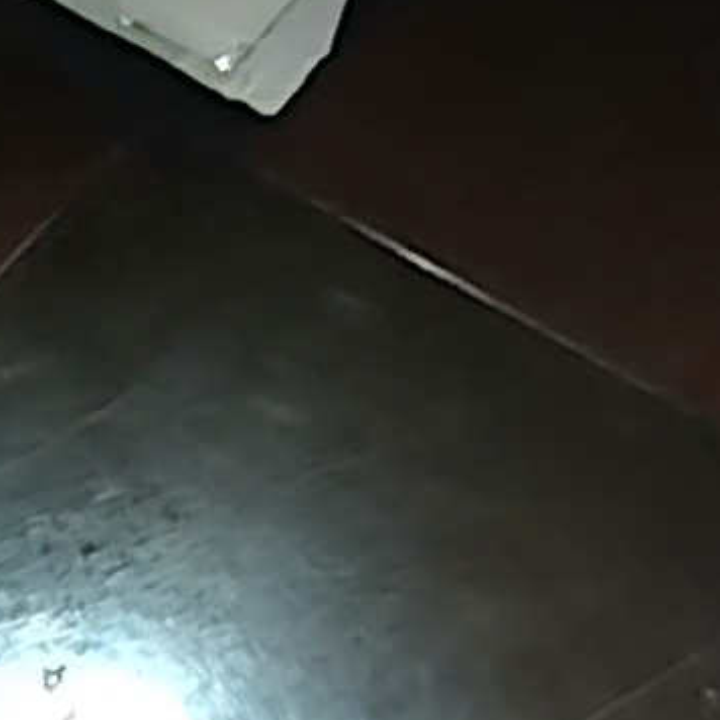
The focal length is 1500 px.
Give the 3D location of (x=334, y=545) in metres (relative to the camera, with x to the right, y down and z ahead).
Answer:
(-0.010, 0.074, 0.599)

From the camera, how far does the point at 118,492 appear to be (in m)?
0.60

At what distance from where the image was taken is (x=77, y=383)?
62.5cm

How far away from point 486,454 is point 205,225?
0.17 metres

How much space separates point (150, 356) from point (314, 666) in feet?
0.51

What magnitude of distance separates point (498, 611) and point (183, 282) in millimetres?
200

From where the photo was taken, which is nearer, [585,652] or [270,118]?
[585,652]

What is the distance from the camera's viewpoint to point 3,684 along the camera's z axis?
0.55 metres

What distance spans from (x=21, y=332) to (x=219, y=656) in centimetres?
16.9

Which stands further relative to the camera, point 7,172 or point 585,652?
point 7,172

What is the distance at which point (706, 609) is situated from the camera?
599 mm

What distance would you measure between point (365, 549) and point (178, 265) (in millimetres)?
158

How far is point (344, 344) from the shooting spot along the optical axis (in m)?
0.66

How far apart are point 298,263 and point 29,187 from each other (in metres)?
0.13

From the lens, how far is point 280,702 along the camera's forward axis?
1.831ft

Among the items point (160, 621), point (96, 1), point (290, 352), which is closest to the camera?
point (160, 621)

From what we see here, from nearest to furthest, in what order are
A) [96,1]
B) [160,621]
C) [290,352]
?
[160,621], [290,352], [96,1]

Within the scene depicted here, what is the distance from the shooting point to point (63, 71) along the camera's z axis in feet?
2.29

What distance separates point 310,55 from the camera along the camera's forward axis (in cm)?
72.8

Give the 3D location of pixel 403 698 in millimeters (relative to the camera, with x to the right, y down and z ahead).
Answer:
(16, 127, 567)

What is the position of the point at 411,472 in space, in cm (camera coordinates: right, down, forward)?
(2.1, 4.6, 62.4)

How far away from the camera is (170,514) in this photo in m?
0.59

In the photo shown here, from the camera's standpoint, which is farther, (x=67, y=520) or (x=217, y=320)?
(x=217, y=320)
